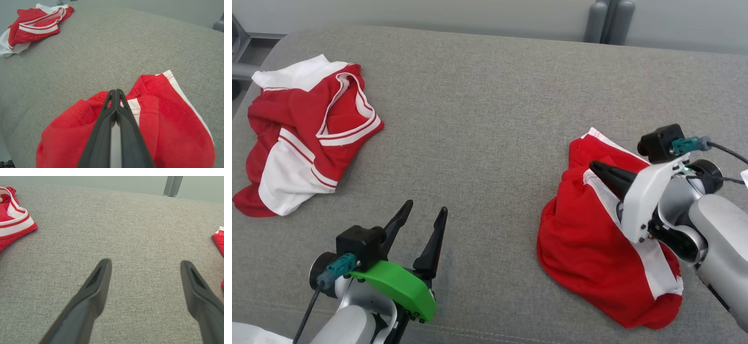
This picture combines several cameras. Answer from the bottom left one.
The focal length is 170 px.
### From where this photo was taken, how far away is the point at x=40, y=281?
20.1 centimeters

### What's farther from the viewpoint: the point at x=219, y=317 or the point at x=136, y=343?
the point at x=136, y=343

### Is the point at x=155, y=318 or the point at x=209, y=230 the nearer one?
the point at x=155, y=318

### What's the range from the camera to the point at x=22, y=184?
35.5 centimeters

